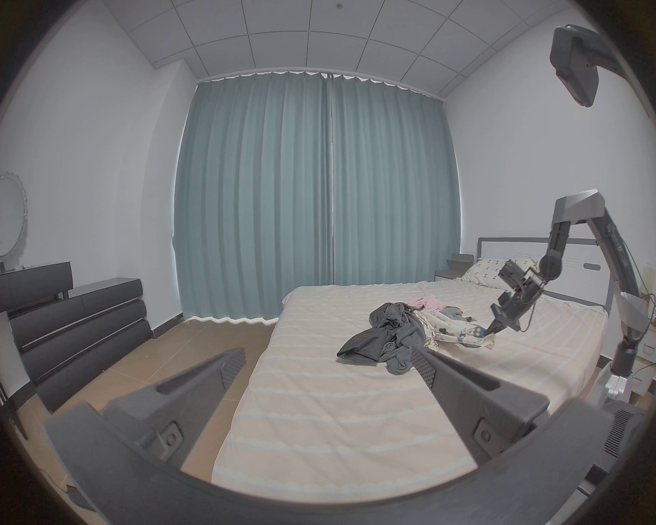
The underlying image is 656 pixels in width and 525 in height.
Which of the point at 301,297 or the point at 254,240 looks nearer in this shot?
the point at 301,297

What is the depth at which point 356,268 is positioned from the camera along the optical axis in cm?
178.7

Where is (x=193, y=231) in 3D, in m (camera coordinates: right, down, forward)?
(-1.360, -0.311, 1.535)

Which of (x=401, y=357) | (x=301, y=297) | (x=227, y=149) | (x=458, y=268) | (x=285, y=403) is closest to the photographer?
(x=285, y=403)

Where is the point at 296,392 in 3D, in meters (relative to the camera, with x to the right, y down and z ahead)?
(-0.075, 0.328, 0.381)

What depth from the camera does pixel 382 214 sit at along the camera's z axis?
5.810 feet

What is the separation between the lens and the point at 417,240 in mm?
1855

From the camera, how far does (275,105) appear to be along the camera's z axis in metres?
1.496

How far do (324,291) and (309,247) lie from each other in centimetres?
51.2

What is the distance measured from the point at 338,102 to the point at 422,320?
225.5cm

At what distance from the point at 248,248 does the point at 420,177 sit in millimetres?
2041

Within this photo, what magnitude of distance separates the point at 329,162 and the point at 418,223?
117.0 centimetres

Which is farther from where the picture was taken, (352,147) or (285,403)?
(352,147)

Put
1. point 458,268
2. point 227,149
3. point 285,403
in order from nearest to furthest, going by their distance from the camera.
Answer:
1. point 285,403
2. point 227,149
3. point 458,268

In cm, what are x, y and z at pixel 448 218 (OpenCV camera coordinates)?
(151.7, -54.2, 189.3)

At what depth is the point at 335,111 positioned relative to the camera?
1.580 metres

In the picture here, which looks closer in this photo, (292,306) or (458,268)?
(292,306)

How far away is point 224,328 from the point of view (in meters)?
1.562

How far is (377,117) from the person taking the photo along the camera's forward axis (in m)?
1.651

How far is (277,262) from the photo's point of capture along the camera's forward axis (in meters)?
1.712

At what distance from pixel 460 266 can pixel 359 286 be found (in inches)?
53.81

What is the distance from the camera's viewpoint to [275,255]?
1.691m

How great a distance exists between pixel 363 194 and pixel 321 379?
5.532 feet
